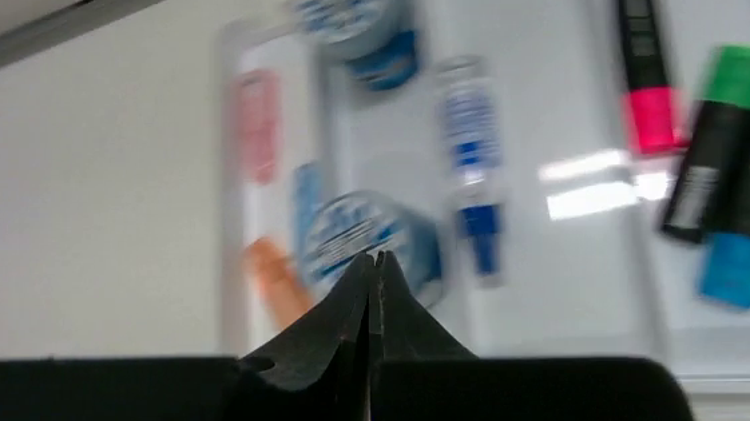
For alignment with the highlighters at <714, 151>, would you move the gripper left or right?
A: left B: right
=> B
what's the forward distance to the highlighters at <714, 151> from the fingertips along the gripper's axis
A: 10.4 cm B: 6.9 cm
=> A
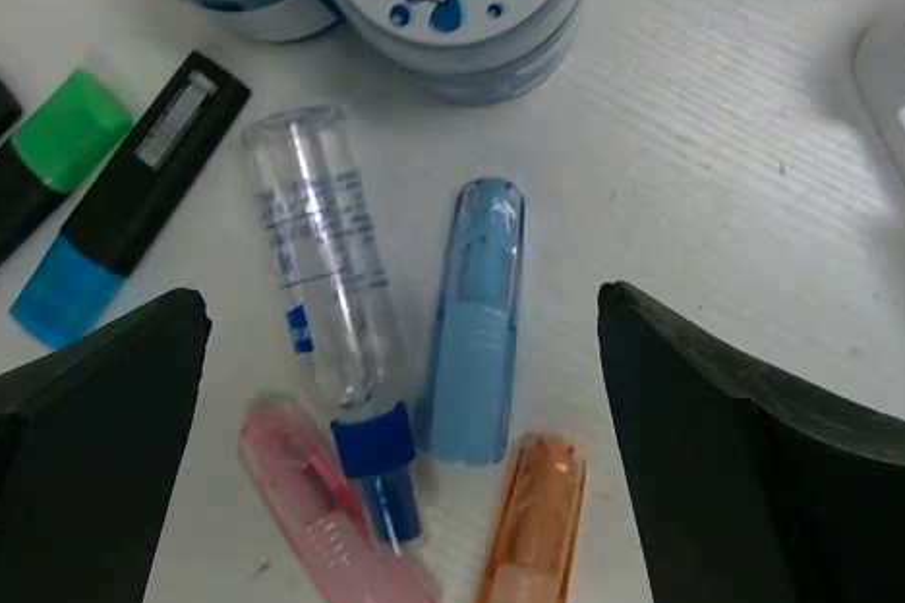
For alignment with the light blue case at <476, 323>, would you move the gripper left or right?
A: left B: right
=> B
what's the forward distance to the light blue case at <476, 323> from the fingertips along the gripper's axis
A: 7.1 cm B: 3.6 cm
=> B
